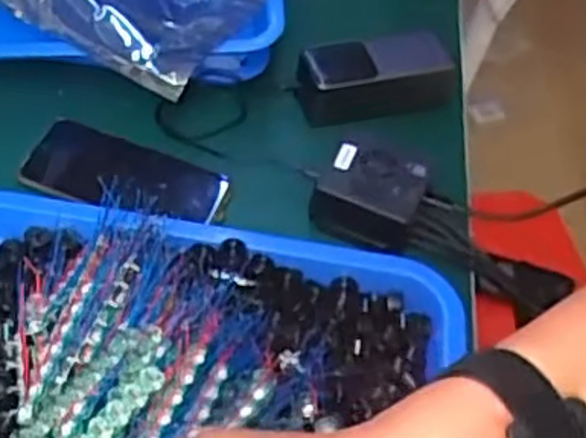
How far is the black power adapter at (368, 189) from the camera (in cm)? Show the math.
Opposite edges: (317, 177), (417, 212)
Physical span ~ 8.3 cm
Span in pixels = sqrt((417 - 317)**2 + (212 - 177)**2) = 106 px
Focal length ~ 870 px
Depth = focal length * physical span / span in pixels = 870 * 8.3 / 106 = 68.1 cm
